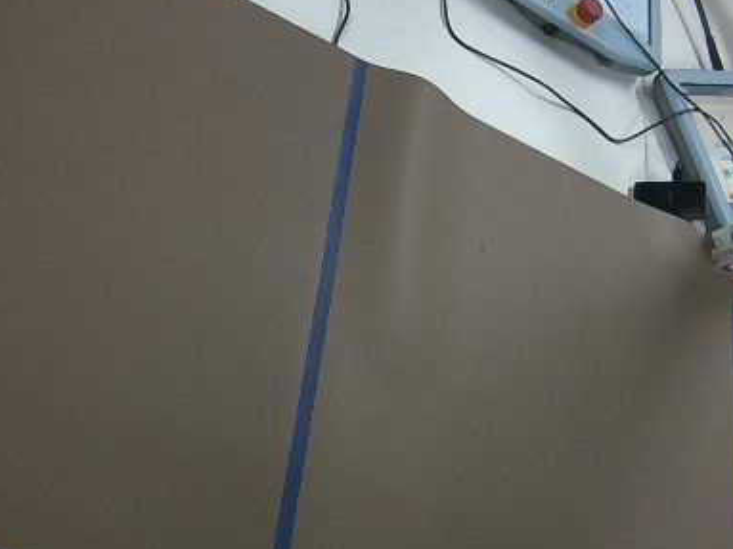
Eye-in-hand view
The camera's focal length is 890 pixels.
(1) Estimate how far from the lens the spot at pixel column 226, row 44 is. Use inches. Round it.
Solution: 24 inches.
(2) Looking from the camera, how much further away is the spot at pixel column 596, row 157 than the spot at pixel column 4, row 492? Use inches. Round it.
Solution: 20 inches.
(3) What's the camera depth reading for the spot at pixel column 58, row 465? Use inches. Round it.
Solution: 17 inches.
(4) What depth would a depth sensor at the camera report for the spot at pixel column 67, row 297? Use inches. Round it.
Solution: 19 inches.
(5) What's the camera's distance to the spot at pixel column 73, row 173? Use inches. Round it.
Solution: 20 inches.
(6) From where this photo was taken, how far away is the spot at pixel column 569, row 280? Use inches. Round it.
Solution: 27 inches.
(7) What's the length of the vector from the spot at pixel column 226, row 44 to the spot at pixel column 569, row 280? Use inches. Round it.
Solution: 12 inches.
